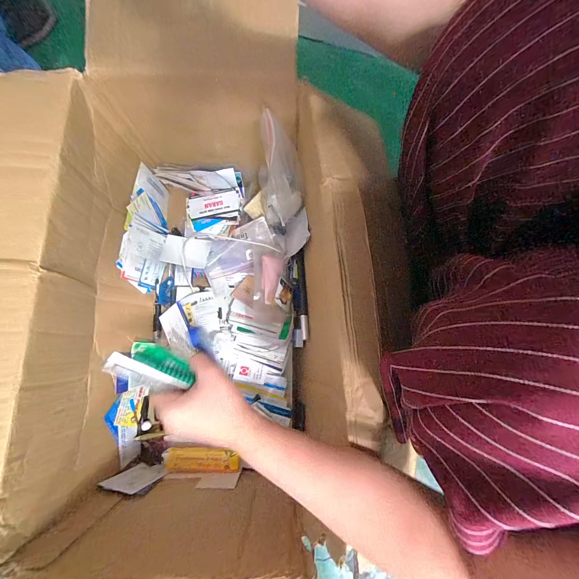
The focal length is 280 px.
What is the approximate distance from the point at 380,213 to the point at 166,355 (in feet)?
0.875

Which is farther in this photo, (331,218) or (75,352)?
(75,352)

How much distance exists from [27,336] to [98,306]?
0.123m

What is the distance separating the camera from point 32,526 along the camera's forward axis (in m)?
0.274

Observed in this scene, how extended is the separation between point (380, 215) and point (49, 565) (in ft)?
1.460

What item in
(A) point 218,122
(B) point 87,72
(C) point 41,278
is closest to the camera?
(C) point 41,278

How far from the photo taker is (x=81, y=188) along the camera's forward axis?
0.344 meters

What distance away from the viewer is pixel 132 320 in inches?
17.85

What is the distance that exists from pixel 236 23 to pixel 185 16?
0.207ft

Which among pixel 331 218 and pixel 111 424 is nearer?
pixel 331 218

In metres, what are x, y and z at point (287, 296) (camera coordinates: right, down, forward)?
(-0.003, 0.011, 0.469)

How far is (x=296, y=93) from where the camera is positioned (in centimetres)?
34.2

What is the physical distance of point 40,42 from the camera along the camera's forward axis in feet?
2.077

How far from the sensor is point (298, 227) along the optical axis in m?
0.481

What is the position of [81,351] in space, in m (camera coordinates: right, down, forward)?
(-0.262, 0.078, 0.351)

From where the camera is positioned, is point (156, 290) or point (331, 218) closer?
point (331, 218)

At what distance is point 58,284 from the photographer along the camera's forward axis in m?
0.310

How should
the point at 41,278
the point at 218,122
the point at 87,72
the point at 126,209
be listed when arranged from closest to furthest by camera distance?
the point at 41,278
the point at 87,72
the point at 218,122
the point at 126,209

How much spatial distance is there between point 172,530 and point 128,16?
1.862 ft

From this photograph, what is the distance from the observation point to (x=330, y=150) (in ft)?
1.017

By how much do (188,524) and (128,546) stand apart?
0.194 feet

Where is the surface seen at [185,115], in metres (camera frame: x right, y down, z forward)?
(-0.141, -0.236, 0.378)

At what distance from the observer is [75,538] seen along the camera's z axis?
277 mm
